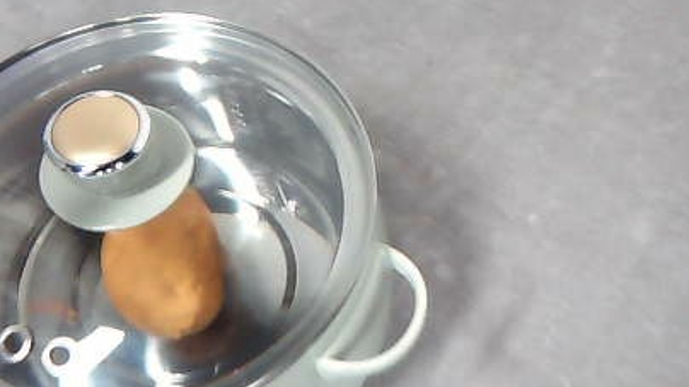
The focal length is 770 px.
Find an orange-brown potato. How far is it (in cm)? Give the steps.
Location: (166, 270)
Endpoints: (113, 305), (220, 246)
Size in the image = √((220 - 113)² + (305 - 246)²) = 122 px
Real size ≈ 6.4 cm
Distance from the camera = focal length · real size / size in the image = 770 · 6.4 / 122 = 40.4 cm
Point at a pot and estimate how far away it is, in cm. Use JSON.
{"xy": [377, 323], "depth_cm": 39.5}
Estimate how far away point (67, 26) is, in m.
0.613
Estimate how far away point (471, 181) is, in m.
0.553
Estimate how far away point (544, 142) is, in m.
0.567
